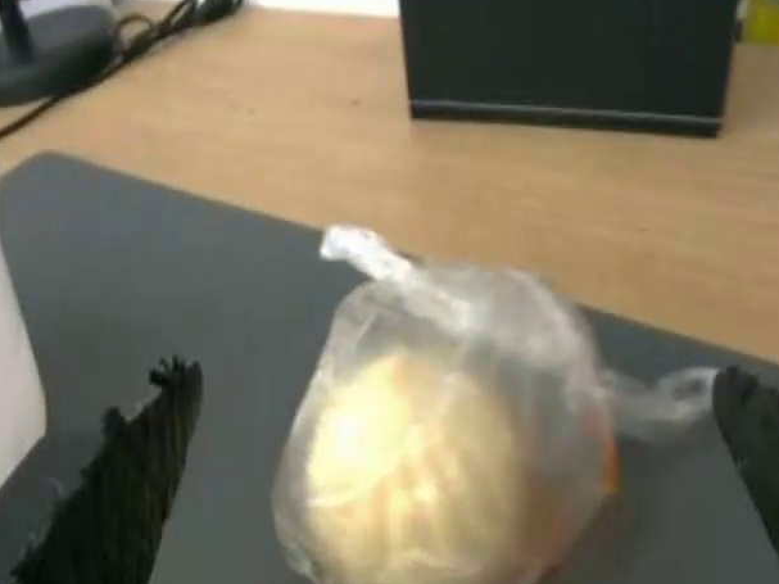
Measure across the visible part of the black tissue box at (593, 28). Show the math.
True size ~ 19.6 cm
Opposite edges: (402, 28), (734, 28)
Size in the image = 734 - 402 = 332 px
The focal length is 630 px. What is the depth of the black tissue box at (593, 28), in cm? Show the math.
Distance from the camera = focal length * true size / size in the image = 630 * 19.6 / 332 = 37.2 cm
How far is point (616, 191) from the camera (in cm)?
34.3
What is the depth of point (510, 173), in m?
0.37
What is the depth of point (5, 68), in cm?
56.5
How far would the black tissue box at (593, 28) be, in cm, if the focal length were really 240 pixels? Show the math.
Distance from the camera = focal length * true size / size in the image = 240 * 19.6 / 332 = 14.2 cm
